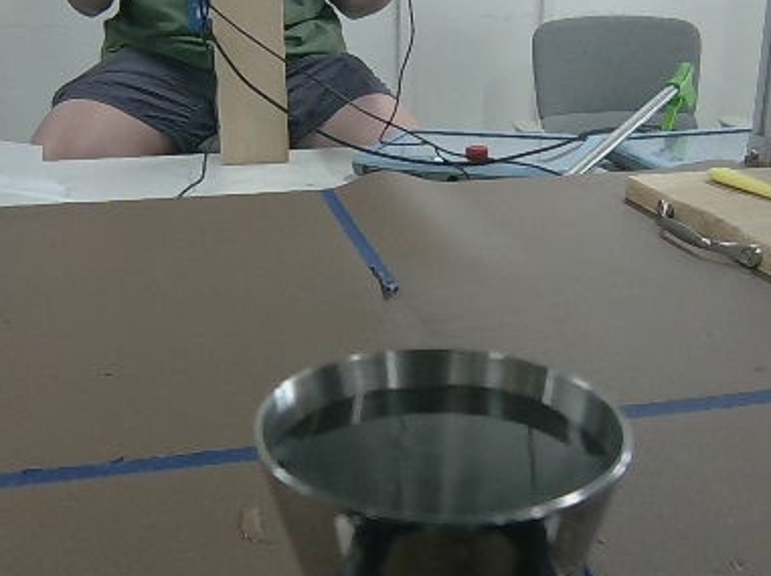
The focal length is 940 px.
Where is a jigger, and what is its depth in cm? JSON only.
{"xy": [444, 480], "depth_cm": 14.5}
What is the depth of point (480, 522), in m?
0.115
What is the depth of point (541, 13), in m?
2.707
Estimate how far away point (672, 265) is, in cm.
54.6
